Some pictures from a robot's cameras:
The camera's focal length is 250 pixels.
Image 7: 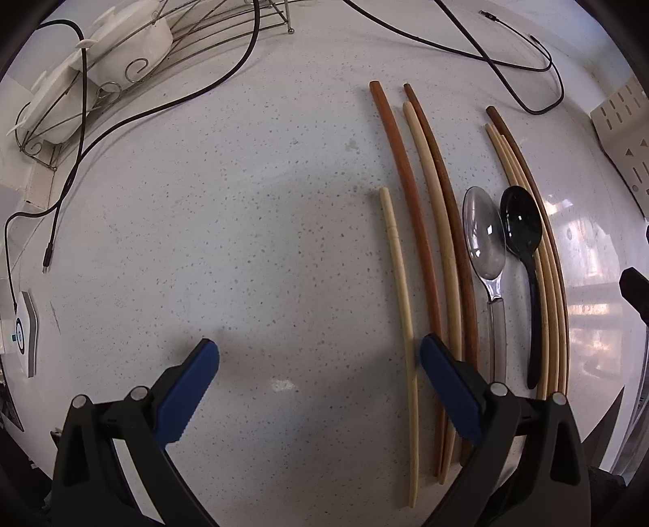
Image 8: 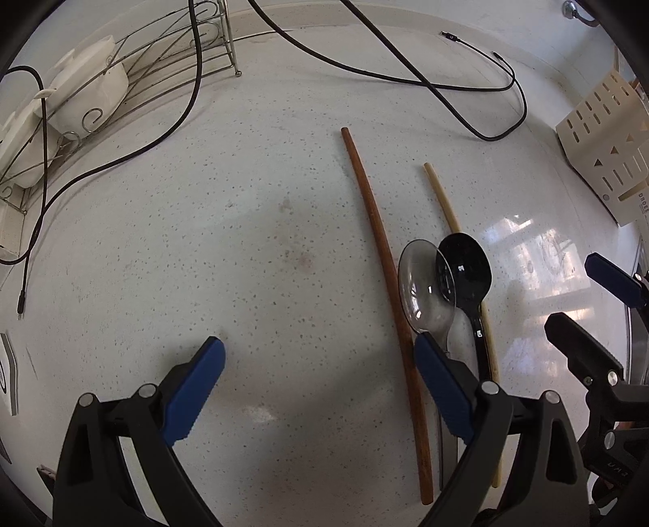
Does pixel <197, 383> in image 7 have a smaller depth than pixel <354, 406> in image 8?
Yes

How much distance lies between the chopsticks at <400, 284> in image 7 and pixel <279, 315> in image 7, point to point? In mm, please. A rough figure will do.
61

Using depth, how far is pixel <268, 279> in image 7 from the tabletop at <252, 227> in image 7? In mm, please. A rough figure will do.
29

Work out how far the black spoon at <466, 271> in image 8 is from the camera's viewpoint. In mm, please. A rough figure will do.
118

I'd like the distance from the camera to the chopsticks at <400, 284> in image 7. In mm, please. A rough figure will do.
117

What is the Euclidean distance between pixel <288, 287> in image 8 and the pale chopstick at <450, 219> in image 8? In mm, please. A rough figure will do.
105

